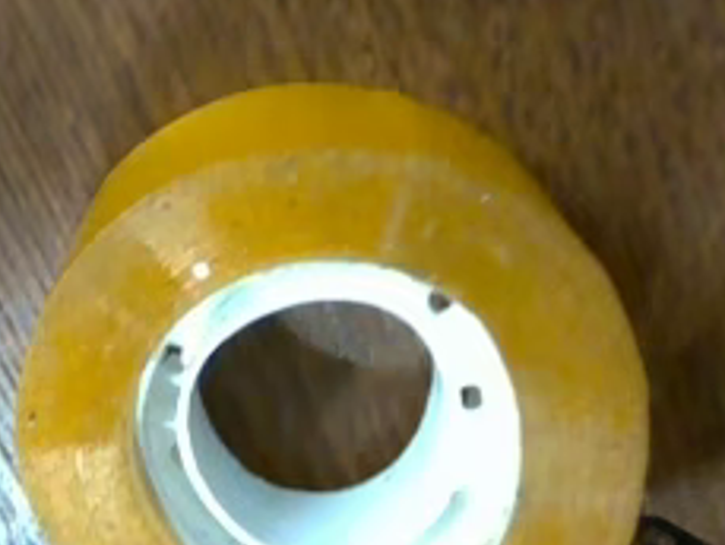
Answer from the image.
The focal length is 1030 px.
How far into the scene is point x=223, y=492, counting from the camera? 0.097 m.
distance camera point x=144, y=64 0.093 m.
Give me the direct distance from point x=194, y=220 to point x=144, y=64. 0.021 m.
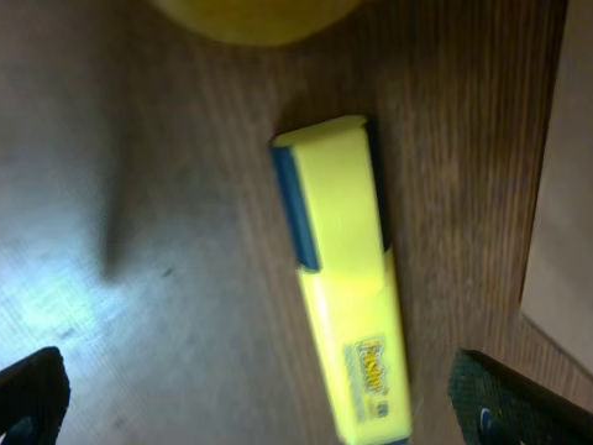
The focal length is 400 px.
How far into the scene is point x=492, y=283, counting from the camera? 0.133 m.
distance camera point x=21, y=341 0.108 m.
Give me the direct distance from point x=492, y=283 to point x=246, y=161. 0.089 m.
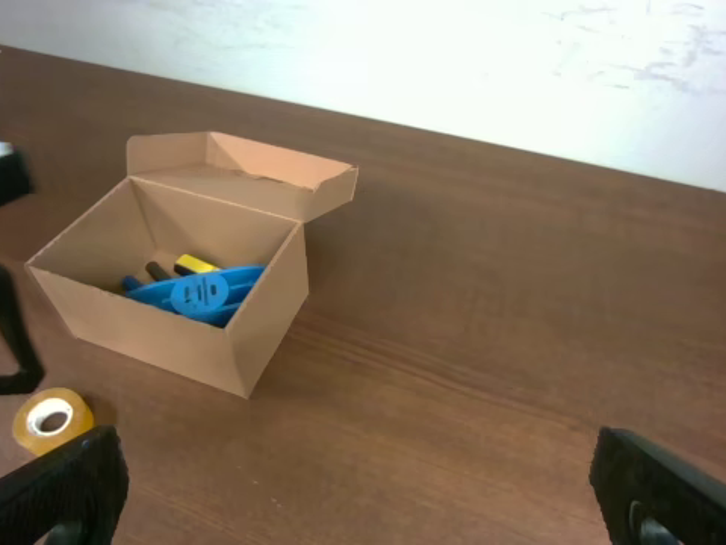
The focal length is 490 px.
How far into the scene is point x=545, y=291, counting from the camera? 0.529 m.
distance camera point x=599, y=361 0.470 m.
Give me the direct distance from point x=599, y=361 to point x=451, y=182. 0.299 m.
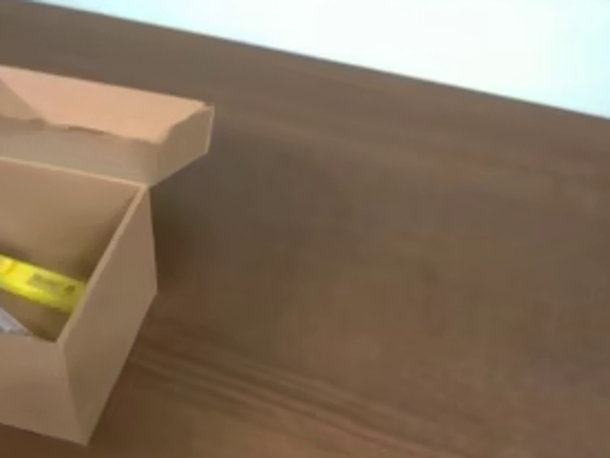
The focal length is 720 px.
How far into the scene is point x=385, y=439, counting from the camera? 0.448 m.
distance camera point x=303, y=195 0.604 m.
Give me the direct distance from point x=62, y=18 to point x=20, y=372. 0.528 m.
